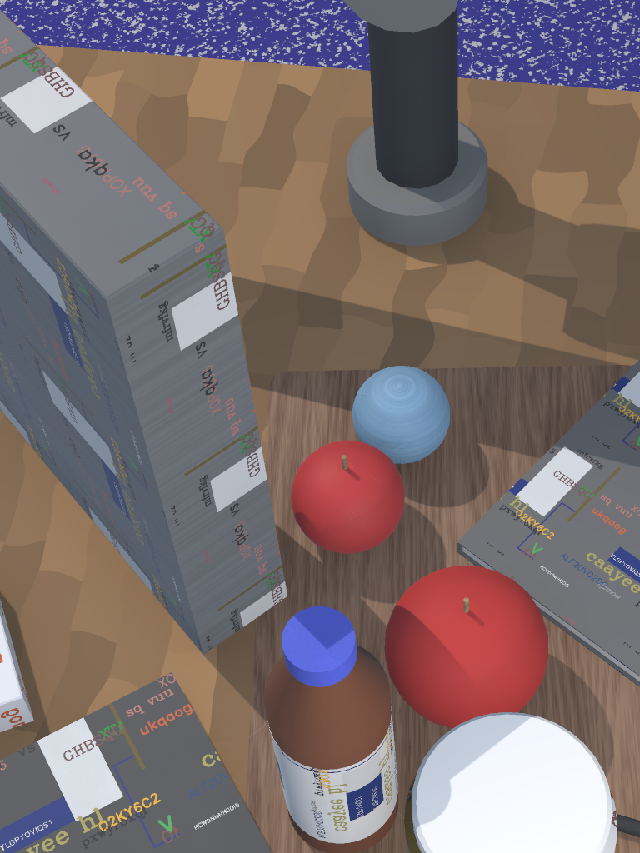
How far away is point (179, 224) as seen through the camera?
0.652 meters

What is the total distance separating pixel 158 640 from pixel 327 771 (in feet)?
0.592

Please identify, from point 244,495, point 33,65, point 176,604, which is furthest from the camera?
point 176,604

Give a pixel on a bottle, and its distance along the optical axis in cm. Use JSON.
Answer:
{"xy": [332, 734], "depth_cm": 70.3}

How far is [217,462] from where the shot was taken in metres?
0.757

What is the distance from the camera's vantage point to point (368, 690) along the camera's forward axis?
0.705 meters

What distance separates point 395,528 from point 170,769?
0.172 meters

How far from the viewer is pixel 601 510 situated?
890 millimetres

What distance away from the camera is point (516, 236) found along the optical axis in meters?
1.018

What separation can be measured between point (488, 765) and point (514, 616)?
103mm

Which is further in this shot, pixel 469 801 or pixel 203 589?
pixel 203 589

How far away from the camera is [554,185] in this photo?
1.040 metres

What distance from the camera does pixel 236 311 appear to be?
2.267 ft

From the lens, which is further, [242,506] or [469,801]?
[242,506]

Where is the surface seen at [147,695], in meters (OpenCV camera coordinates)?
(-0.086, 0.135, 0.847)

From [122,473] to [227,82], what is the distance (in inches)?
16.28

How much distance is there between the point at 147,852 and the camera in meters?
0.800

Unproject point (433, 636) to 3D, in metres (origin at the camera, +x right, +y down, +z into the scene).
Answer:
(0.053, 0.098, 0.789)
